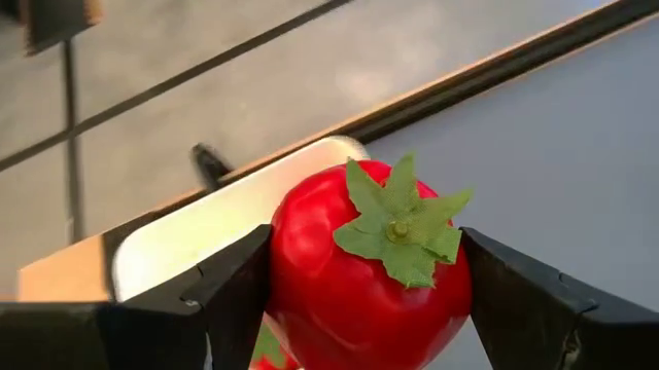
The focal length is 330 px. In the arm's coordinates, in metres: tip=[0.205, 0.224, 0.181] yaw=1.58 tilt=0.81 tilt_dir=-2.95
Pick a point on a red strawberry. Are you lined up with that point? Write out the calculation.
Red strawberry: at (350, 278)
Spot straight below the gripper: (363, 246)
Gap right in the image ≈ -0.002 m
Gap up in the image ≈ -0.014 m
Image right, in the arm's axes = (cos(yaw), sin(yaw)) = (cos(1.58), sin(1.58)) = (-0.009, 1.000)
Image up, in the arm's axes = (-sin(yaw), cos(yaw)) = (-1.000, -0.009)
Move = gap right × image right + gap up × image up = -0.002 × (-0.009, 1.000) + (-0.014) × (-1.000, -0.009) = (0.014, -0.002) m
Target = tip + move = (0.205, 0.224) + (0.014, -0.002) = (0.219, 0.222) m
Length of the move = √(0.014² + (-0.002)²) = 0.014 m
Lined up (within 0.02 m)? 0.014 < 0.02, so yes
